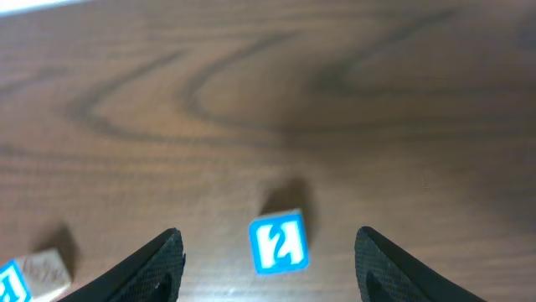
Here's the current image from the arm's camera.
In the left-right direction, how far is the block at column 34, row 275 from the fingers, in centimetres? 15.1 centimetres left
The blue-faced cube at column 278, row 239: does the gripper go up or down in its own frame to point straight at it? down
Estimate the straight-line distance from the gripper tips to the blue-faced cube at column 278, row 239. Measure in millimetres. 58 millimetres
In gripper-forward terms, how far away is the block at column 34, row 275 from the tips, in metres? 0.053 metres
